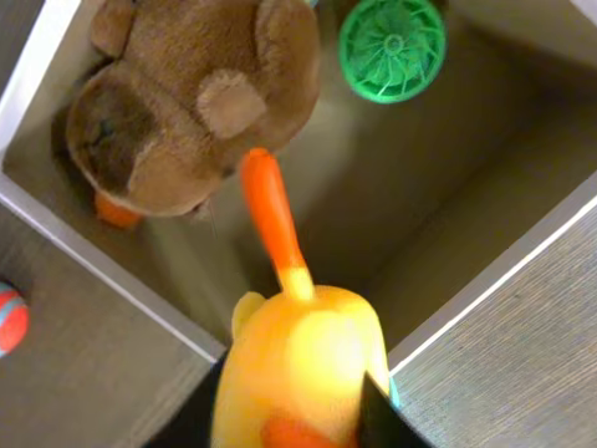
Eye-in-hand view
The point at <529, 87> is how far from the camera (centimetres)? A rough figure will do. Format: JSON
Answer:
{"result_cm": 21}
depth of the point at <71, 219>
Report lengths in centimetres. A rough figure will do. Format: JSON
Answer:
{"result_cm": 18}
Tell me the distance from the viewpoint to the point at <56, 426>. Report lengths in centimetres. A rough figure will do. Format: JSON
Answer:
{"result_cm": 35}
Which is the more faraway one, the point at <501, 153> or the point at <29, 79>? Format: JSON
Answer:
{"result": "point at <501, 153>"}
In terms of distance from the camera, by what margin does the point at <413, 34> exceed the point at <37, 88> (centimetres)? A rough figure will do. Format: JSON
Answer:
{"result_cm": 3}
